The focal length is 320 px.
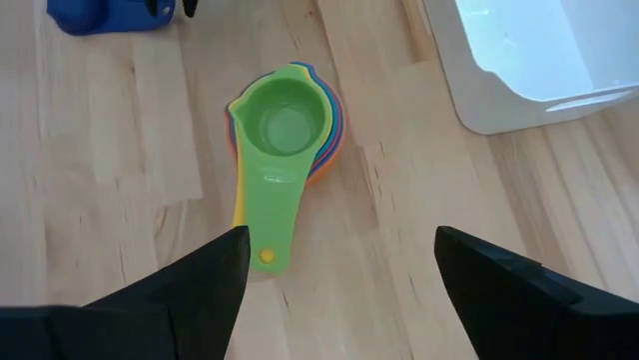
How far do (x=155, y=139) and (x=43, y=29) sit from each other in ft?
0.544

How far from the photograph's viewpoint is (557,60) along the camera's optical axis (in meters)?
0.290

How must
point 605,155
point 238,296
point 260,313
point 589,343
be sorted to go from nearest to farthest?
point 589,343 < point 238,296 < point 260,313 < point 605,155

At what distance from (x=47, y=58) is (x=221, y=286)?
35.1cm

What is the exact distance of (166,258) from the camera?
0.855 ft

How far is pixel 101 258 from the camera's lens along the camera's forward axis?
0.261m

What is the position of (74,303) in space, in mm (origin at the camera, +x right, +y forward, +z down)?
(-193, 254, 96)

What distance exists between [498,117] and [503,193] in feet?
0.213

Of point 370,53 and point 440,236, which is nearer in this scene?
point 440,236

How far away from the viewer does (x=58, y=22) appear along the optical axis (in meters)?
0.297

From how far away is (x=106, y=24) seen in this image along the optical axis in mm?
305

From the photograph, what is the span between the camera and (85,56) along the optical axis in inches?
11.88

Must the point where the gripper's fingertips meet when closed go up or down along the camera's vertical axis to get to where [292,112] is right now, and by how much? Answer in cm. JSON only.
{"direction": "up", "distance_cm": 6.9}

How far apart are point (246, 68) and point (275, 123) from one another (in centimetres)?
9.6

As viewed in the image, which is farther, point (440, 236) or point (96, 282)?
point (96, 282)

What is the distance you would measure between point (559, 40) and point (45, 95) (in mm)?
476

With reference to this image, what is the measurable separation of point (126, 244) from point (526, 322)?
0.281 metres

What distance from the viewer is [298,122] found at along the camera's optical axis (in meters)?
0.231

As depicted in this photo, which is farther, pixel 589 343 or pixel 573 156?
pixel 573 156

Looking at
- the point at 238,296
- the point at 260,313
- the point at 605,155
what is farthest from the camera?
the point at 605,155

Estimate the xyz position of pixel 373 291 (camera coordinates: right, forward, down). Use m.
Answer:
(0.045, 0.252, 0.085)

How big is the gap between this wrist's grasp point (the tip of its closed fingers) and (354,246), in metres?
0.156

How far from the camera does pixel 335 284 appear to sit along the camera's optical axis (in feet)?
0.833

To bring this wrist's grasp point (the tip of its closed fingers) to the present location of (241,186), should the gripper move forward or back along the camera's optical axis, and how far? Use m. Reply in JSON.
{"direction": "forward", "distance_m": 0.096}

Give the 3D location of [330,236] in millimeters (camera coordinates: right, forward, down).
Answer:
(12, 262, 43)

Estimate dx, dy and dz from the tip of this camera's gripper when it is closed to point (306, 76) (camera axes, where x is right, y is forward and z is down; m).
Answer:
(-0.018, 0.110, -0.090)

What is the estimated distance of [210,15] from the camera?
0.308 meters
